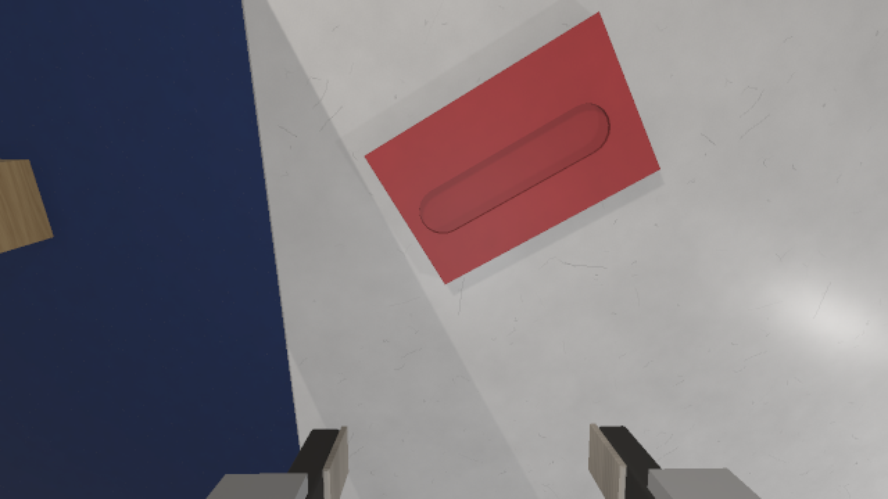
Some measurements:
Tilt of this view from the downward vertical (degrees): 19
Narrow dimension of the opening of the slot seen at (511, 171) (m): 0.034
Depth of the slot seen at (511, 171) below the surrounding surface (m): 0.004
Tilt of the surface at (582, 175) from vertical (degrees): 90
